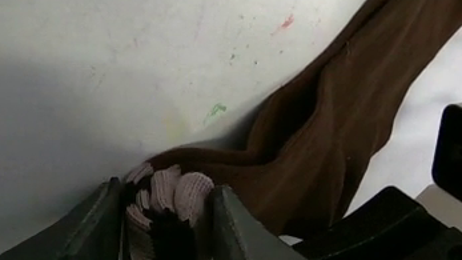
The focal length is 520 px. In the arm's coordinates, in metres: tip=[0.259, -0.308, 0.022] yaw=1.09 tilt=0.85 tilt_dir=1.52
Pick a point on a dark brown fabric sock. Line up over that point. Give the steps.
Dark brown fabric sock: at (318, 130)
Going straight down, the gripper lands at: (165, 194)
Offset right in the image ≈ 0.081 m
Offset up in the image ≈ -0.013 m, ignoring height (the point only appears above the landing spot because of the viewpoint)
Image right, in the arm's axes = (cos(yaw), sin(yaw)) = (cos(1.09), sin(1.09)) = (0.462, 0.887)
Image up, in the arm's axes = (-sin(yaw), cos(yaw)) = (-0.887, 0.462)
Move = offset right * image right + offset up * image up = 0.081 * (0.462, 0.887) + (-0.013) * (-0.887, 0.462) = (0.049, 0.066) m
Goal = tip + move = (0.259, -0.308) + (0.049, 0.066) = (0.308, -0.242) m
Distance to move = sqrt(0.049^2 + 0.066^2) = 0.082 m
Lined up already (within 0.02 m)? 0.082 >= 0.02, so no
